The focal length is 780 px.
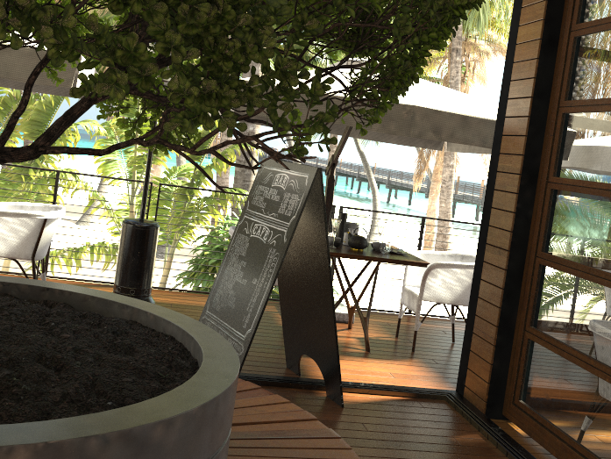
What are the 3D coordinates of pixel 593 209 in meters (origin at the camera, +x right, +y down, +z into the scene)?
(1.54, -0.11, 4.18)

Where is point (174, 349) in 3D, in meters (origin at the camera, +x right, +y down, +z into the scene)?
(-0.41, 0.37, 2.43)

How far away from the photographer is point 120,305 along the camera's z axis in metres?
2.78

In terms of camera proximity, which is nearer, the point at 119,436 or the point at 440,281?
the point at 119,436

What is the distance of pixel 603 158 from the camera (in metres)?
4.14

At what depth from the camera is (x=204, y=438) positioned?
1.90 m

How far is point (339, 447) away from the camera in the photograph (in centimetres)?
261

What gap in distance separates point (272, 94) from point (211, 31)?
0.29 metres

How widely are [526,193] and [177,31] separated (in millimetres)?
3877

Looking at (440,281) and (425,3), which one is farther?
(440,281)

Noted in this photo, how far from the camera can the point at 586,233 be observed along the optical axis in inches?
166

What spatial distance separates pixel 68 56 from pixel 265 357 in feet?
15.2

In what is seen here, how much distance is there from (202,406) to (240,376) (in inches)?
121

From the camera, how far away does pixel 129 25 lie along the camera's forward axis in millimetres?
2070

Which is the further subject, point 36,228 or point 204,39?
point 36,228

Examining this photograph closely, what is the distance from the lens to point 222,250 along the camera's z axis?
12277 mm

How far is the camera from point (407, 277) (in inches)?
263

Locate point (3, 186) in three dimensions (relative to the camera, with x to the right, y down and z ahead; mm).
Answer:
(-4681, -666, 11967)

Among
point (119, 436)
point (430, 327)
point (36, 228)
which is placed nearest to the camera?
point (119, 436)

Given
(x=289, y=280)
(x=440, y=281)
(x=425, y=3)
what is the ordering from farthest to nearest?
(x=440, y=281) > (x=289, y=280) > (x=425, y=3)

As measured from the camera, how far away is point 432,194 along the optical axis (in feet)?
92.6

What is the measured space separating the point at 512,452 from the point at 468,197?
56188 millimetres

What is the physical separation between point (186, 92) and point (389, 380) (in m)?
4.42
